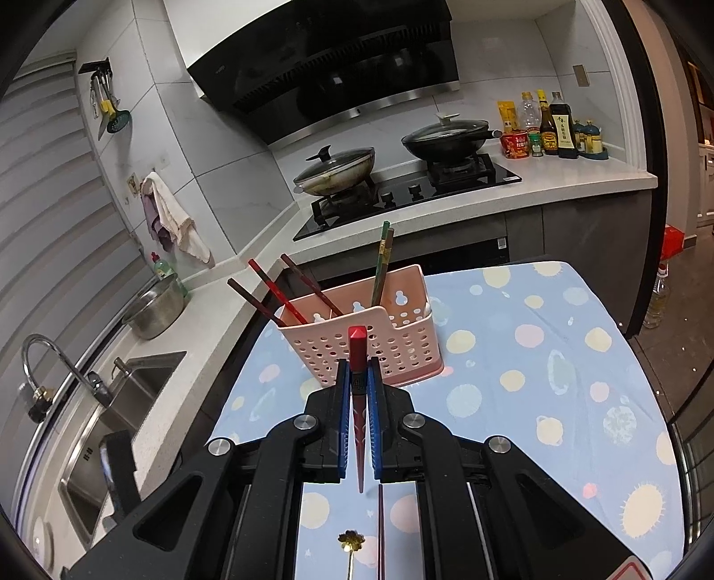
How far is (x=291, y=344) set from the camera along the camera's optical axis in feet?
1.122

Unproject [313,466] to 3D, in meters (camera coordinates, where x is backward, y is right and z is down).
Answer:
(-0.066, -0.013, 0.046)

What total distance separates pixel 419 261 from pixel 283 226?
0.639m

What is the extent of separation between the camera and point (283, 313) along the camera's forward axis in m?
0.354

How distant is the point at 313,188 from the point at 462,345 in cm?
73.3

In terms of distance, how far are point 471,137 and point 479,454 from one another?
32.18 inches

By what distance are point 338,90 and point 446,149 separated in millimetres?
510

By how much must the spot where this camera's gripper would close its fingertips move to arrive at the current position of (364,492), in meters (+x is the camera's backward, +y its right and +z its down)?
(-0.131, 0.006, 0.183)

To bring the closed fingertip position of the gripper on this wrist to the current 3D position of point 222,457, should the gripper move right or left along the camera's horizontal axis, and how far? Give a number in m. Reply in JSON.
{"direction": "left", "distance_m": 0.037}

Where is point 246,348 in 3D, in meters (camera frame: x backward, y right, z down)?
(-0.607, -0.265, 0.114)

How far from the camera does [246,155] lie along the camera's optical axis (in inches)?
37.76

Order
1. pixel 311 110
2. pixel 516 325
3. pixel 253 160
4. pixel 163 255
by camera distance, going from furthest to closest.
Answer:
pixel 253 160, pixel 311 110, pixel 163 255, pixel 516 325

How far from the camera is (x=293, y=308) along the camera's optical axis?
1.208 feet

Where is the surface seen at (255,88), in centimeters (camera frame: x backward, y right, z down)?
(-72.3, -36.8, -75.6)

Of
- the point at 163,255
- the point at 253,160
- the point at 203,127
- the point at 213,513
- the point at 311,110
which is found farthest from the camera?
the point at 253,160

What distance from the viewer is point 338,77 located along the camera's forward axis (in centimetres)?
80.1

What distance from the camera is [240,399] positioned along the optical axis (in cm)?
44.8

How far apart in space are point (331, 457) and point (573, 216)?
0.865m

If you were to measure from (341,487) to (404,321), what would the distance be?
0.774ft

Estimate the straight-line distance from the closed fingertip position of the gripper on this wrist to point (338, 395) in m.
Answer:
0.037

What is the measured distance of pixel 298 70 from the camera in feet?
2.335

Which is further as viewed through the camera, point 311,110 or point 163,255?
point 311,110

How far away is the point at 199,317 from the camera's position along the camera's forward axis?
691 mm

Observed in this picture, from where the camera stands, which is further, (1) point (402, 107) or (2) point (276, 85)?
(1) point (402, 107)

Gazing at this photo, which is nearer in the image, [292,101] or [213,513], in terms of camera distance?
[213,513]

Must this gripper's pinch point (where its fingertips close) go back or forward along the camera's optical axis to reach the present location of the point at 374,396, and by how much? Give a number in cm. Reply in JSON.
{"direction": "back", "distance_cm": 3.5}

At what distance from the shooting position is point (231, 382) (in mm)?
543
